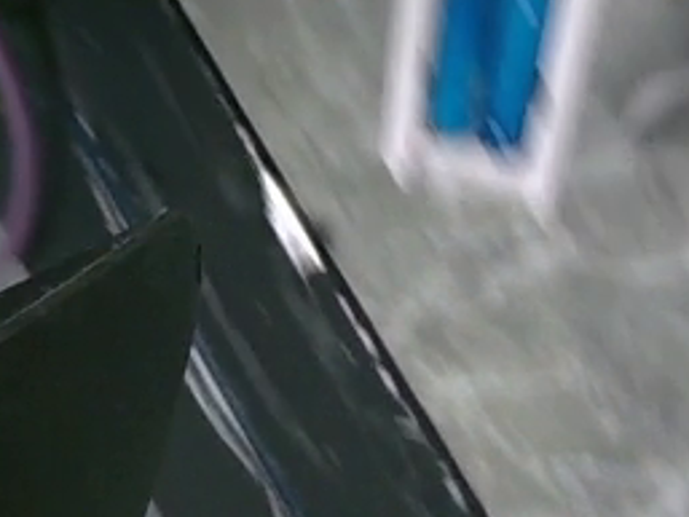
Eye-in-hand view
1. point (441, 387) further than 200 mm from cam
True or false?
True
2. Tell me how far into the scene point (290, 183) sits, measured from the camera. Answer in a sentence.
It's 332 mm away.
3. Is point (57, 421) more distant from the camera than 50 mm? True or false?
True
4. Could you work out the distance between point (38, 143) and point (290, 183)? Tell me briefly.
Straight line: 106 mm.
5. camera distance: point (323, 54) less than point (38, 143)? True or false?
True
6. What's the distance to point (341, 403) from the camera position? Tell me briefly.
338 mm, roughly.
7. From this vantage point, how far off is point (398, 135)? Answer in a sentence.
It's about 211 mm away.
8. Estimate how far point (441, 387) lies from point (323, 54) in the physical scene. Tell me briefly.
Straight line: 103 mm.
